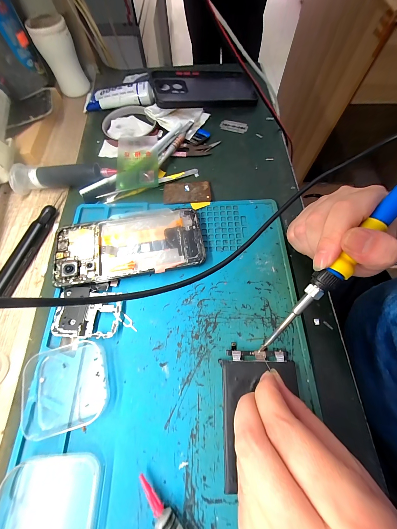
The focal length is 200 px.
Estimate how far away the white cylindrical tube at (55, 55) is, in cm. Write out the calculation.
Edges: (41, 15), (77, 97)
Real span across the view ~ 14.4 cm
Span in the image = sqrt((77 - 41)**2 + (97 - 15)**2) = 90 px
Depth = focal length * real span / span in the image = 200 * 14.4 / 90 = 32.0 cm
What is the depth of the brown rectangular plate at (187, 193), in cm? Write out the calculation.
Edges: (163, 192), (211, 190)
Real span across the view ~ 6.2 cm
Span in the image = sqrt((211 - 163)**2 + (192 - 190)**2) = 48 px
Depth = focal length * real span / span in the image = 200 * 6.2 / 48 = 25.8 cm
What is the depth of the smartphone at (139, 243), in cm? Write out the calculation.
Edges: (53, 258), (202, 234)
Real span across the view ~ 16.8 cm
Span in the image = sqrt((202 - 53)**2 + (258 - 234)**2) = 151 px
Depth = focal length * real span / span in the image = 200 * 16.8 / 151 = 22.3 cm
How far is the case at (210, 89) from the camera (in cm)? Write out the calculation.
Edges: (152, 89), (255, 89)
Real span across the view ~ 16.6 cm
Span in the image = 255 - 152 = 103 px
Depth = focal length * real span / span in the image = 200 * 16.6 / 103 = 32.2 cm
